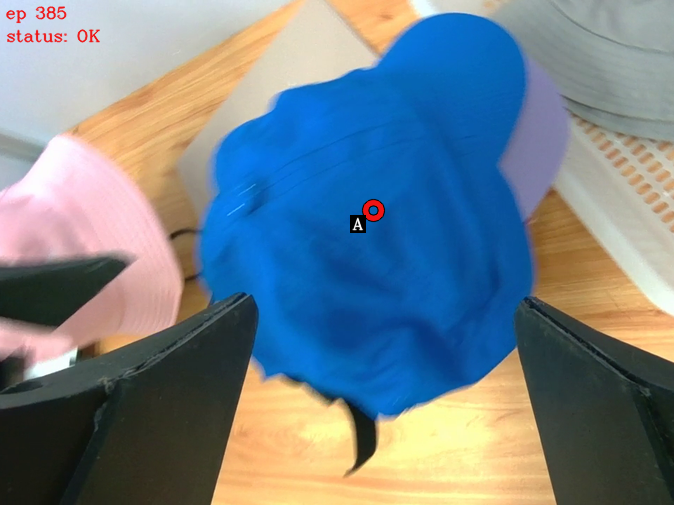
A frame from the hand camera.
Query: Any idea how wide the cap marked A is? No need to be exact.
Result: Probably around 17 cm.
